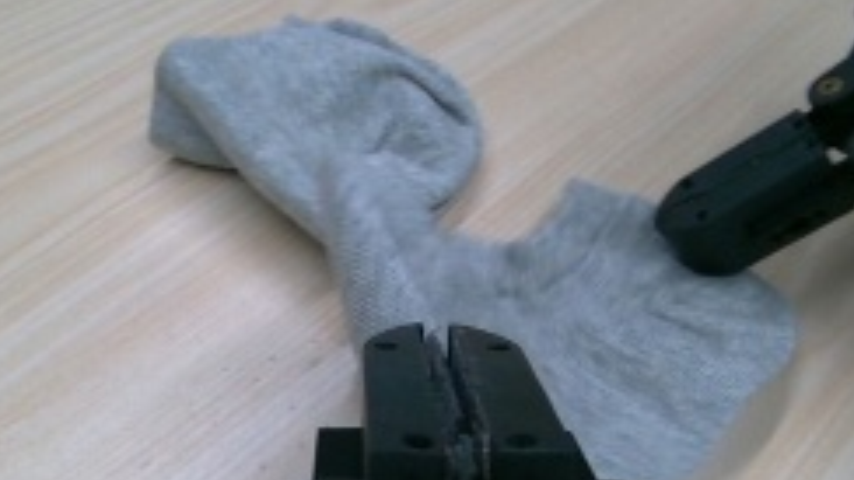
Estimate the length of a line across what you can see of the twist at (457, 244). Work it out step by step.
Real span ≈ 16.9 cm
Edges: (161, 55), (734, 421)
Span in the image = √((734 - 161)² + (421 - 55)²) = 680 px
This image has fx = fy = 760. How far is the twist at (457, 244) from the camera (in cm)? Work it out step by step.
Depth = focal length · real span / span in the image = 760 · 16.9 / 680 = 18.9 cm
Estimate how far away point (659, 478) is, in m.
0.17
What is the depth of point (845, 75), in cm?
17.5
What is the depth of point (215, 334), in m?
0.19
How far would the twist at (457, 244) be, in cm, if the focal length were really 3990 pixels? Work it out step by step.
Depth = focal length · real span / span in the image = 3990 · 16.9 / 680 = 99.2 cm
